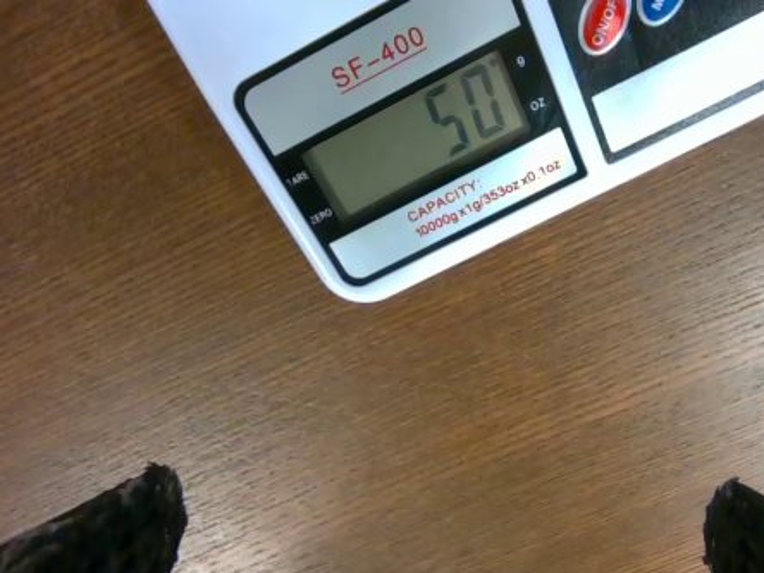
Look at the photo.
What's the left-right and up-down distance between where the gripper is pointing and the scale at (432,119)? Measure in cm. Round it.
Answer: left by 1, then up by 5
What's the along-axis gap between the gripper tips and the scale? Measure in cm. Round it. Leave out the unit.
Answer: 7
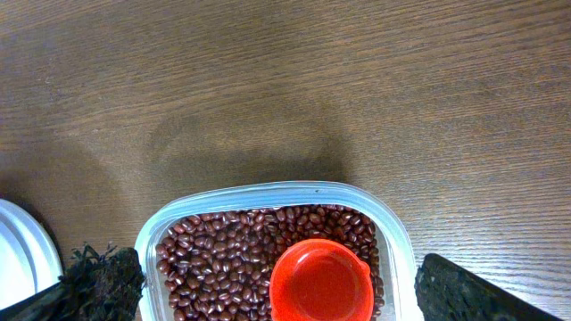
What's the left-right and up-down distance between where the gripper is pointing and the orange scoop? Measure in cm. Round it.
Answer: right by 2, then down by 7
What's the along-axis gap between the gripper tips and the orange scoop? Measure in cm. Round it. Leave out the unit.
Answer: 6
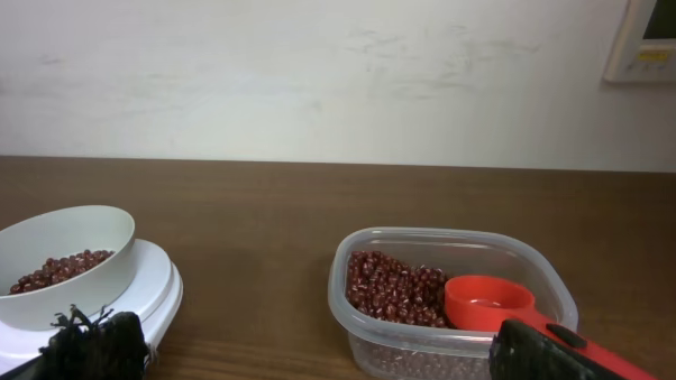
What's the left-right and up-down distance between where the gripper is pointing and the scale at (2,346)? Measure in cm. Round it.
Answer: left by 23, then down by 13
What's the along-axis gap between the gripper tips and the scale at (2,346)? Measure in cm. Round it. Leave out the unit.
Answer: 12
